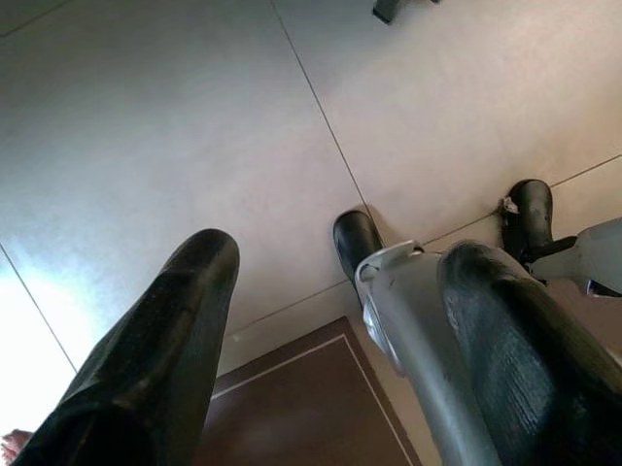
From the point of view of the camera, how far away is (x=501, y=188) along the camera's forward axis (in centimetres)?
63.6

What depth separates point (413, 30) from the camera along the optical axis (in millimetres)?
597

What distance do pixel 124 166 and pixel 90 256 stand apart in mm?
164

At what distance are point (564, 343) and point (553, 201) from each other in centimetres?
68.0

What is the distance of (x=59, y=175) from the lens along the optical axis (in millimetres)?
634

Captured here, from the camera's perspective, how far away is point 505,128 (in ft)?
2.03

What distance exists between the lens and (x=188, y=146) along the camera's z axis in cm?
62.4

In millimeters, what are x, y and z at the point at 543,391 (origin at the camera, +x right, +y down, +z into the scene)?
(35, 25, 60)

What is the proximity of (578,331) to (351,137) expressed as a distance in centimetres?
58.0

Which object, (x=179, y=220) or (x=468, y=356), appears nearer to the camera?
(x=468, y=356)

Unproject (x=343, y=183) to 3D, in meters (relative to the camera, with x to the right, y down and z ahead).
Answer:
(0.045, -0.076, 0.629)

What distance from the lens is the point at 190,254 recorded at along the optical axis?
0.279 feet

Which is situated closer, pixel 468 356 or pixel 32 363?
pixel 468 356

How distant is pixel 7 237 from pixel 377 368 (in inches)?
25.89

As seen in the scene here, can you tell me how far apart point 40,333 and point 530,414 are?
0.80m

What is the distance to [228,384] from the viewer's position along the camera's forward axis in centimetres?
64.4

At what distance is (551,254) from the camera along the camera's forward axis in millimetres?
545

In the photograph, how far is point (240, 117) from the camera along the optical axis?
2.020 feet

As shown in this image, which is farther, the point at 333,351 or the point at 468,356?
the point at 333,351

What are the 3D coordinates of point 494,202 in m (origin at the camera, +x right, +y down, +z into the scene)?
(0.290, -0.046, 0.639)

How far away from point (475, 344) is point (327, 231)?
1.840ft
